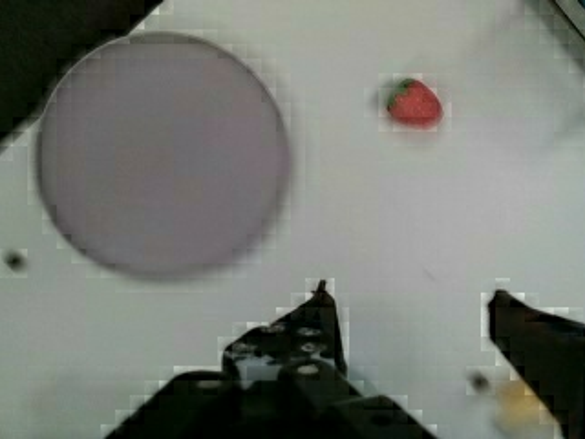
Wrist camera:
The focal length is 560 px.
How far away from the viewer does the spot at (574, 368) sit? In cm, please. Roughly is fine. Just the number.
13
Find the strawberry. Give the pixel, then the depth in cm.
(414, 101), 52 cm
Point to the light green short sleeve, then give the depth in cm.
Not found.
How far is the lilac plate located at (163, 150) from where the picture was taken? In cm, please. Roughly is fine. Just the number.
48
